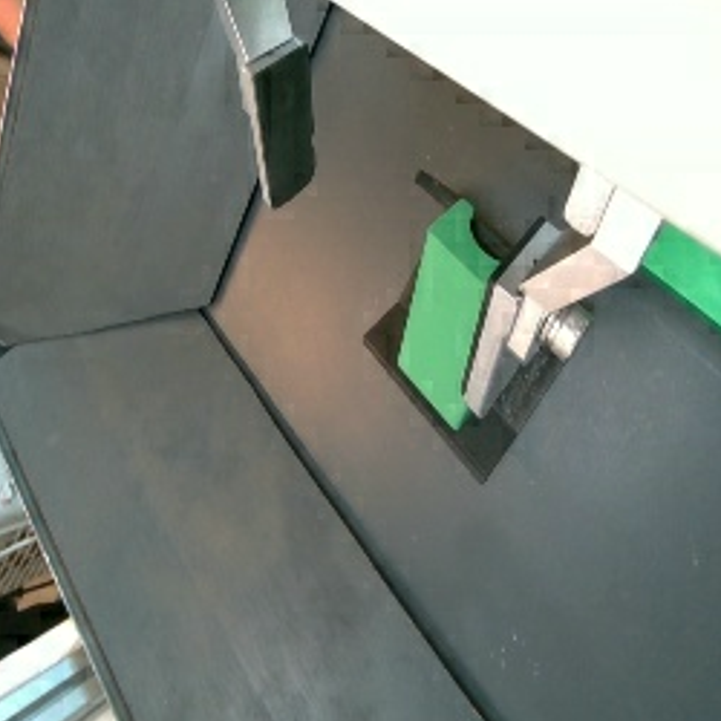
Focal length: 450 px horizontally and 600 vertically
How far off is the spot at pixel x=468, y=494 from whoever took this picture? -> 353 millimetres
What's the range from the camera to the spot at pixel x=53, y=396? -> 445 millimetres
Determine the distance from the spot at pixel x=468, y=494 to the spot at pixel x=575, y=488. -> 77 millimetres
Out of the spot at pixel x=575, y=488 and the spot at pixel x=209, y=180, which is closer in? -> The spot at pixel x=575, y=488
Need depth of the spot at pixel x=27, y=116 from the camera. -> 388 millimetres
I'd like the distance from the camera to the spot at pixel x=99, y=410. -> 439 millimetres
